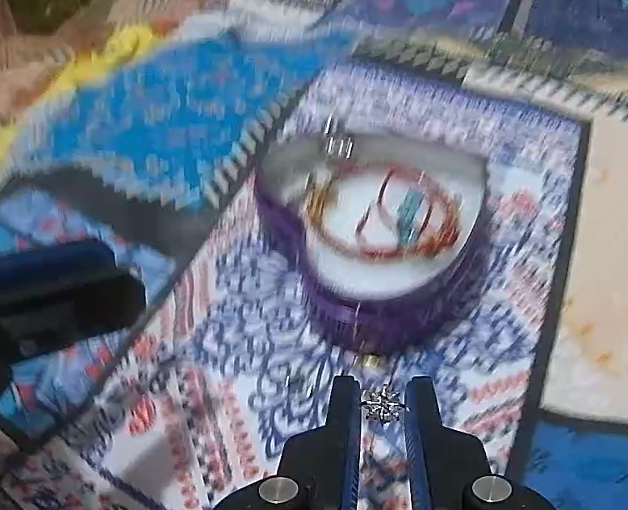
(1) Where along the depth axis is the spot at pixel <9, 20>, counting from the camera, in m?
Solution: 1.520
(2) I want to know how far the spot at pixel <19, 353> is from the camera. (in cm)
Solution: 10.3
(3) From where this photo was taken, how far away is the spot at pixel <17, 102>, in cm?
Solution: 79.2
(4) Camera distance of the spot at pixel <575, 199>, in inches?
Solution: 9.0
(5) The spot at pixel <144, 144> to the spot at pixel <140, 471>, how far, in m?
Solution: 0.212
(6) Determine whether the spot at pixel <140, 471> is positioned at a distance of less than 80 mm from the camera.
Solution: No
